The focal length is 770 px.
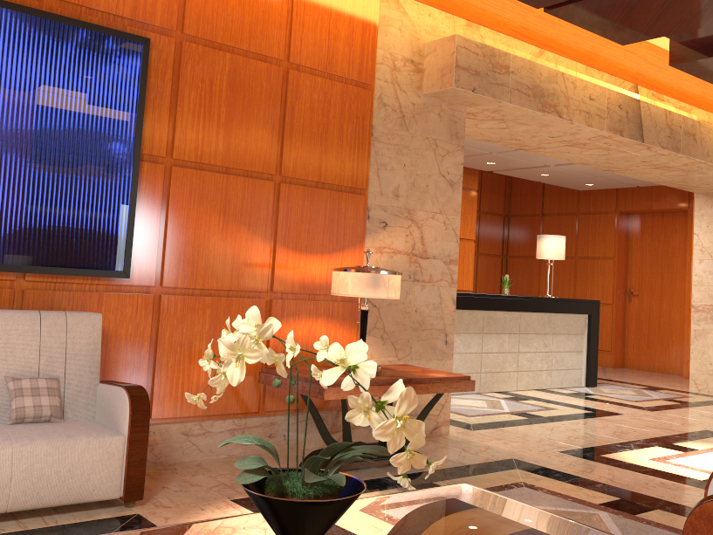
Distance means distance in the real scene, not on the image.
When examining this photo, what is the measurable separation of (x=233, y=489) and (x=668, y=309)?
1019 cm

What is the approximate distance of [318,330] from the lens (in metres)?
5.54

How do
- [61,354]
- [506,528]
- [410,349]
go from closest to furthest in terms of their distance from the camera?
1. [506,528]
2. [61,354]
3. [410,349]

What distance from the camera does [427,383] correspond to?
4999mm

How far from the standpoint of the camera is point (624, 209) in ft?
42.9

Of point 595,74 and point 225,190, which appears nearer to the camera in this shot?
point 225,190

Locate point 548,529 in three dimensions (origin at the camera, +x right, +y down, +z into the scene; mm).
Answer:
(574, 780, 2345)

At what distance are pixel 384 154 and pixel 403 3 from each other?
124cm

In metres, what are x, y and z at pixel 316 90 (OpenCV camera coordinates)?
(-0.29, -1.27, 5.47)

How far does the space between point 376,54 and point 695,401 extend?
6281 mm

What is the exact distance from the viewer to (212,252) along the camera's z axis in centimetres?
500

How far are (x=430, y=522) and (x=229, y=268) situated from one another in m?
3.02

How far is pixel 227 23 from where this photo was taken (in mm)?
5018

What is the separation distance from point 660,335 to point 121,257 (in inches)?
415

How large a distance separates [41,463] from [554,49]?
569 cm

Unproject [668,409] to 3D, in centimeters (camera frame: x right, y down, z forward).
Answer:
(345, 157, 857)

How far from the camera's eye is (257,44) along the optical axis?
5.17m

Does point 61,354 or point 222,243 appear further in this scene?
point 222,243

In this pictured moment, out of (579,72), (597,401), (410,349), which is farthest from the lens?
(597,401)

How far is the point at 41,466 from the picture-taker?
3.66 metres

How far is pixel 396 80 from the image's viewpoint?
19.7 ft

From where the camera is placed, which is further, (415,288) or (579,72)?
(579,72)

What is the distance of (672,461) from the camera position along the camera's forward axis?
584 cm
